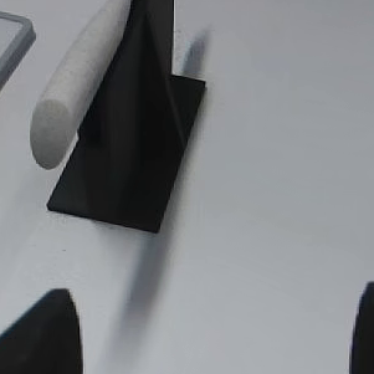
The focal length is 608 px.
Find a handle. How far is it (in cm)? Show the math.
Pixel: (82, 73)
Endpoints: (59, 64), (100, 83)
Size in pixels = sqrt((100 - 59)**2 + (83 - 64)**2) = 45 px
Physical size ~ 2.1 cm
Distance = focal length * physical size / size in pixels = 608 * 2.1 / 45 = 28.4 cm
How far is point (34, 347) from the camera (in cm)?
9.2
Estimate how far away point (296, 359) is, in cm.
36.7
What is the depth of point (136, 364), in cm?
35.5
